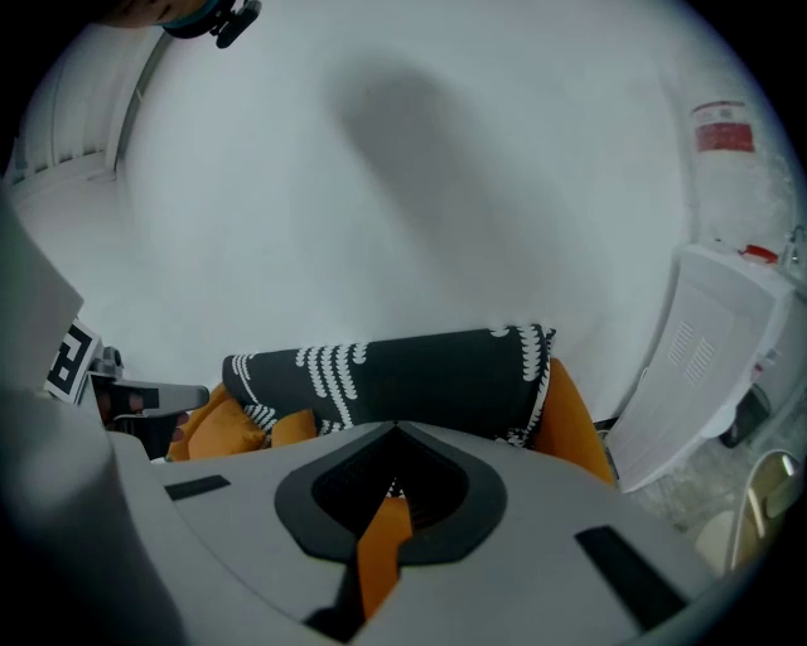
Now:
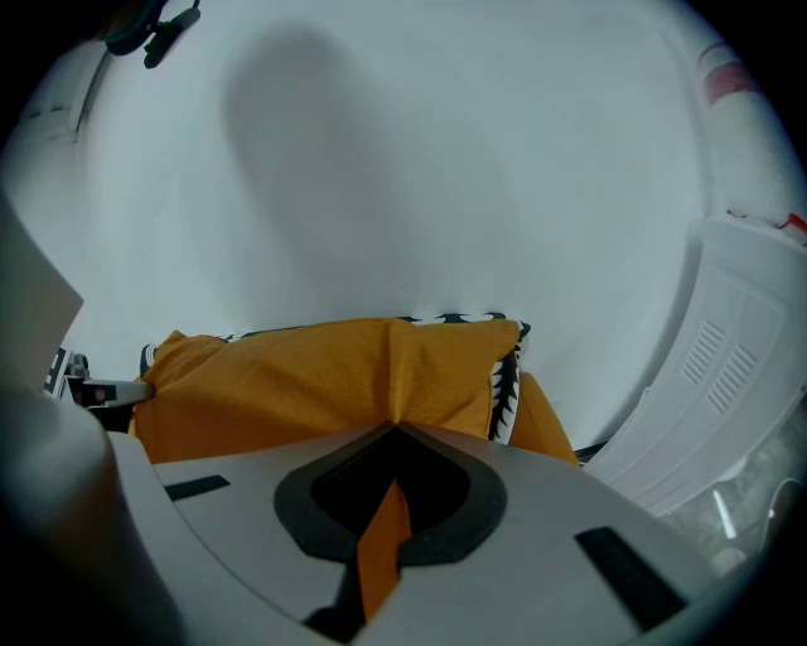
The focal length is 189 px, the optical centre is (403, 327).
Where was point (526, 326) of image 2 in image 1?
[553, 330]
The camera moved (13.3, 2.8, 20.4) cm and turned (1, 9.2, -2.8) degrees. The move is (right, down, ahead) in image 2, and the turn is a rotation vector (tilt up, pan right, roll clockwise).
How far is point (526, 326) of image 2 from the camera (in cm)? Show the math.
Same point in image 1: (553, 330)
Lens distortion: too large to triangulate
Depth ≈ 23.8 cm
